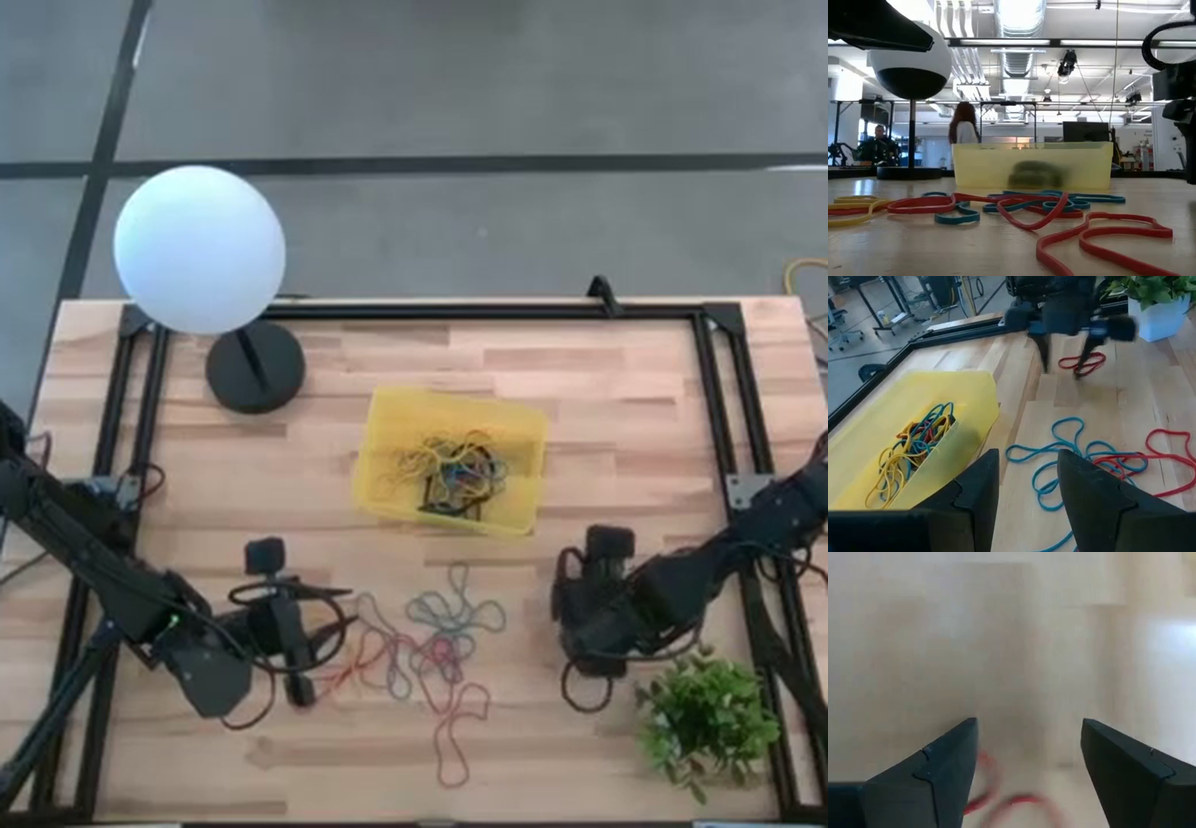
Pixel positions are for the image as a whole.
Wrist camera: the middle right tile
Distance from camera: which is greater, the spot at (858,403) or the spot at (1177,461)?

Probably the spot at (858,403).

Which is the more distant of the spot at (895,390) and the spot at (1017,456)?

The spot at (895,390) is further away.

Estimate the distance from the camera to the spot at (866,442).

Looks like 38.0 cm.

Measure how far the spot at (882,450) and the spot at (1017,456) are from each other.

I'd say 23.5 cm.

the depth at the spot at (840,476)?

Looks like 34.8 cm.

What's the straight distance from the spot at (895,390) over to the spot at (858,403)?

Around 20.6 cm, point to point.

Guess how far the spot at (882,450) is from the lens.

Its depth is about 39.9 cm.

